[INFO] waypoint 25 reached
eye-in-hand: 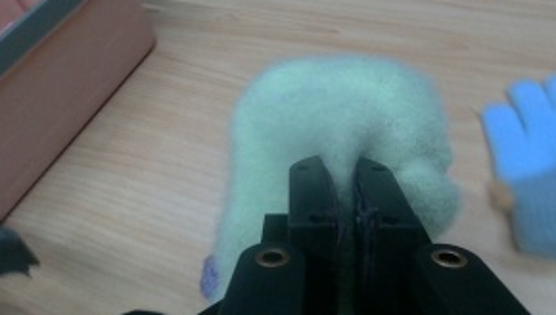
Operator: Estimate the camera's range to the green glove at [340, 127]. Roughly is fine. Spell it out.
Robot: one hundred twelve millimetres
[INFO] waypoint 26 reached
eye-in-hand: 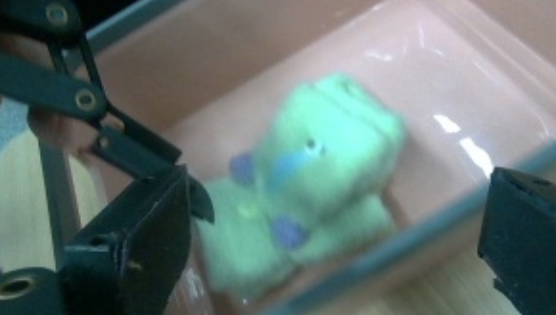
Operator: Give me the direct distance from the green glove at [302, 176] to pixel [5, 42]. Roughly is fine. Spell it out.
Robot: one hundred nineteen millimetres
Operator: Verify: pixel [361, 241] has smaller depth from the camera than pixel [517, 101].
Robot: yes
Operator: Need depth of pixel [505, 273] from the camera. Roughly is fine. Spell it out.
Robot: eighty-five millimetres
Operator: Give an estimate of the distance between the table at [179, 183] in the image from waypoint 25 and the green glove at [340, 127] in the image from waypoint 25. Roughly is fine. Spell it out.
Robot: one hundred seventy-six millimetres
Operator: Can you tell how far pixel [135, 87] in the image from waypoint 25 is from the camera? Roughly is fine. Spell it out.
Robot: three hundred thirty-four millimetres
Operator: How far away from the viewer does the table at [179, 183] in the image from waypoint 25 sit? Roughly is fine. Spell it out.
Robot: two hundred sixty-seven millimetres
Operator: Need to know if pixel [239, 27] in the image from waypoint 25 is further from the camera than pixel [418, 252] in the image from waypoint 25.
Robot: yes
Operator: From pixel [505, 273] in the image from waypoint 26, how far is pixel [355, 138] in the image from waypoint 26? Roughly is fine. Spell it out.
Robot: one hundred six millimetres
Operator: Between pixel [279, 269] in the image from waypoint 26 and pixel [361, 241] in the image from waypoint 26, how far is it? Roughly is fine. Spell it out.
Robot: forty-one millimetres
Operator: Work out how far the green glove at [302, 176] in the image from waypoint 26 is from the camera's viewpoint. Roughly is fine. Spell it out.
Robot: one hundred ninety-one millimetres
